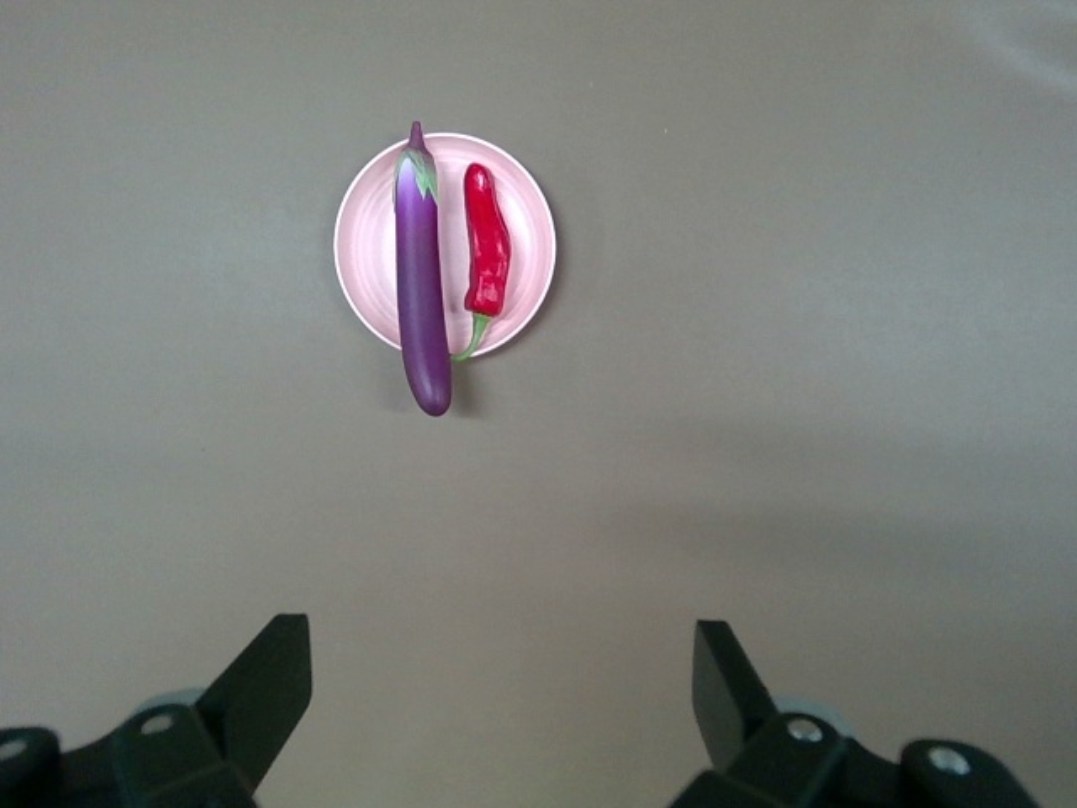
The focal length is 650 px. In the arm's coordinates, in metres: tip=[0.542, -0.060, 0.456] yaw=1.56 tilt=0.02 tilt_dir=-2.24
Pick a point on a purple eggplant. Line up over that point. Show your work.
Purple eggplant: at (421, 307)
Where the gripper would land: (542, 440)
Gap right in the picture ≈ -0.097 m
Gap up in the picture ≈ 0.122 m
Picture right, in the arm's axes = (cos(yaw), sin(yaw)) = (cos(1.56), sin(1.56)) = (0.011, 1.000)
Picture up, in the arm's axes = (-sin(yaw), cos(yaw)) = (-1.000, 0.011)
Move = gap right × picture right + gap up × picture up = -0.097 × (0.011, 1.000) + 0.122 × (-1.000, 0.011) = (-0.123, -0.096) m
Goal = tip + move = (0.542, -0.060) + (-0.123, -0.096) = (0.419, -0.156) m
Distance to move = √((-0.123)² + (-0.096)²) = 0.156 m
Already lined up (within 0.02 m)? 0.156 ≥ 0.02, so no
